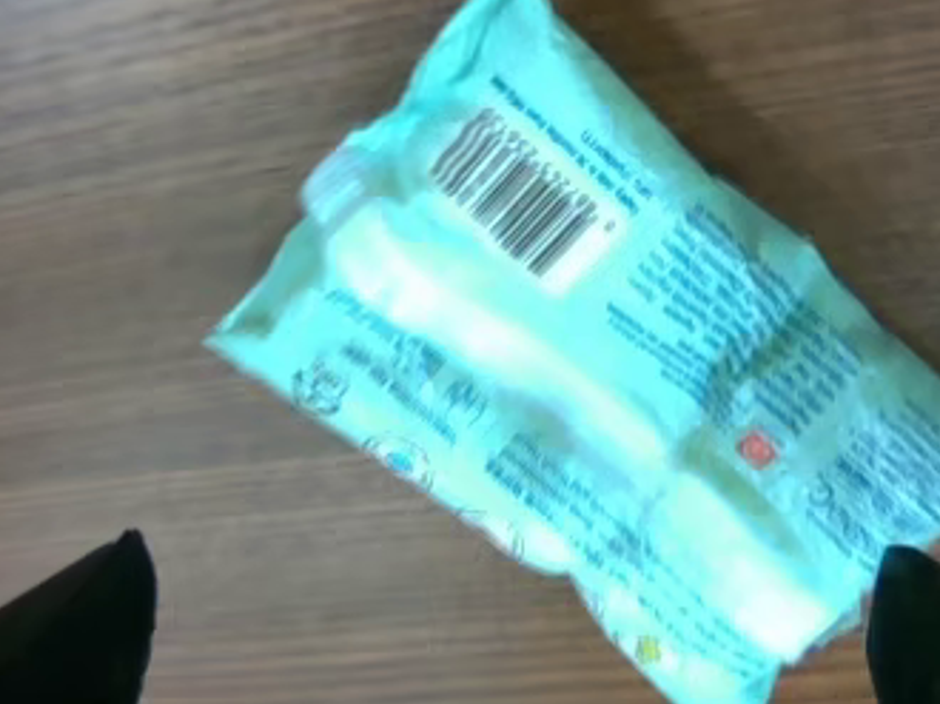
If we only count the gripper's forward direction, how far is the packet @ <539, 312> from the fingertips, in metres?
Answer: 0.050
